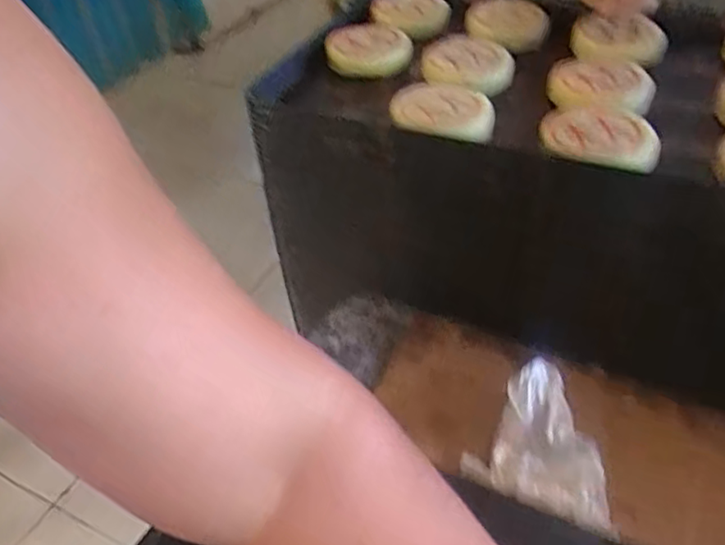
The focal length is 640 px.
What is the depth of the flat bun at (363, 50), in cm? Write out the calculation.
Opposite edges: (325, 50), (413, 50)
True size ≈ 10.6 cm
Apparent size = 413 - 325 = 88 px
Depth = focal length × true size / apparent size = 640 × 10.6 / 88 = 77.1 cm
